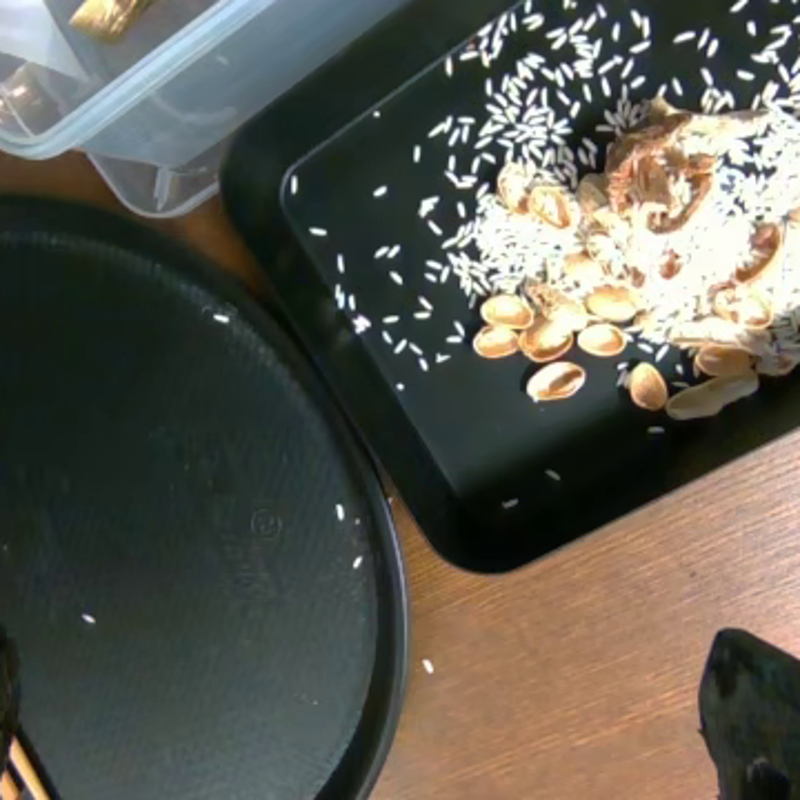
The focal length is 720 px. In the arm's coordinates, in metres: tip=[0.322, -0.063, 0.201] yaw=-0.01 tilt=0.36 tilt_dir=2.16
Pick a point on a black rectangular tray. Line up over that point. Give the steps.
Black rectangular tray: pixel (474, 447)
Spot straight below the gripper: (463, 418)
Offset right in the picture ≈ 0.004 m
Offset up in the picture ≈ -0.013 m
Picture right, in the arm's axes = (cos(yaw), sin(yaw)) = (cos(-0.01), sin(-0.01)) = (1.000, -0.010)
Picture up, in the arm's axes = (-sin(yaw), cos(yaw)) = (0.010, 1.000)
Move = offset right × picture right + offset up × picture up = 0.004 × (1.000, -0.010) + (-0.013) × (0.010, 1.000) = (0.004, -0.013) m
Target = tip + move = (0.322, -0.063) + (0.004, -0.013) = (0.326, -0.076) m
Distance to move = √(0.004² + (-0.013)²) = 0.014 m
Lined up already (within 0.02 m)? 0.014 < 0.02, so yes
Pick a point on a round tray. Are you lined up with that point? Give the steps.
Round tray: pixel (123, 474)
Spot straight below the gripper: (463, 418)
Offset right in the picture ≈ -0.155 m
Offset up in the picture ≈ -0.033 m
Picture right, in the arm's axes = (cos(yaw), sin(yaw)) = (cos(-0.01), sin(-0.01)) = (1.000, -0.010)
Picture up, in the arm's axes = (-sin(yaw), cos(yaw)) = (0.010, 1.000)
Move = offset right × picture right + offset up × picture up = -0.155 × (1.000, -0.010) + (-0.033) × (0.010, 1.000) = (-0.155, -0.031) m
Target = tip + move = (0.322, -0.063) + (-0.155, -0.031) = (0.167, -0.094) m
Distance to move = √((-0.155)² + (-0.031)²) = 0.158 m
Lined up (within 0.02 m)? 0.158 ≥ 0.02, so no
